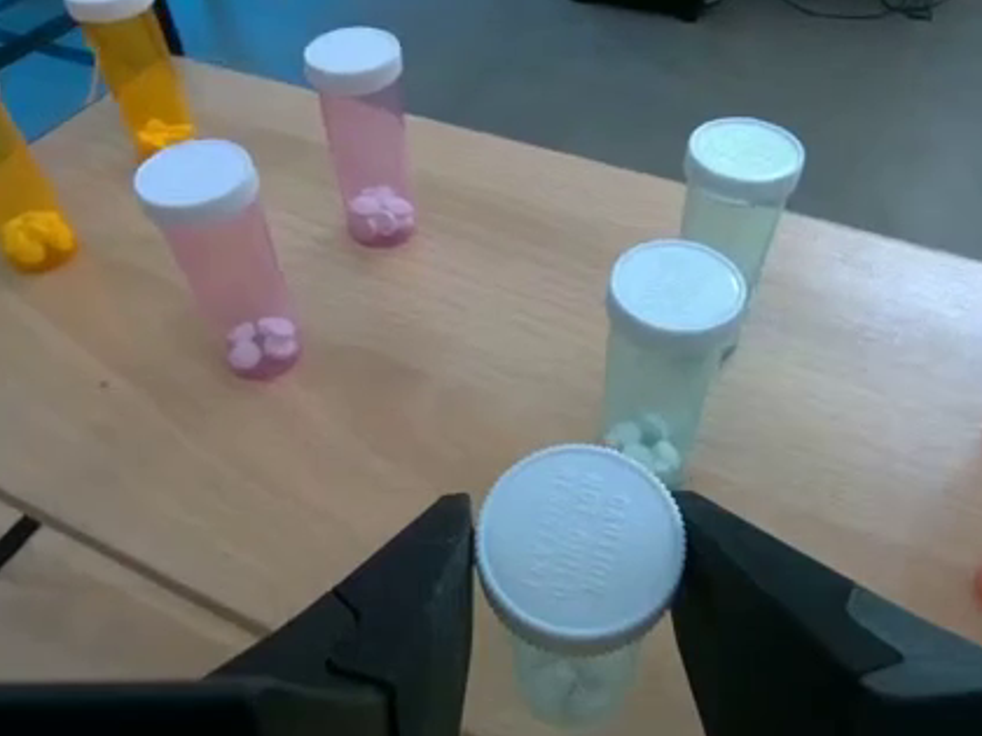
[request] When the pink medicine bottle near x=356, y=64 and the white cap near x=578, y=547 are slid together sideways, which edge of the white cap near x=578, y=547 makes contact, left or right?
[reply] left
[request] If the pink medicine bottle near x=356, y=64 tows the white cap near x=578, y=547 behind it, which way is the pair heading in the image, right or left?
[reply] left
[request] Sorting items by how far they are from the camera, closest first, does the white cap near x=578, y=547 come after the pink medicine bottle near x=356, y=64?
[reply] no
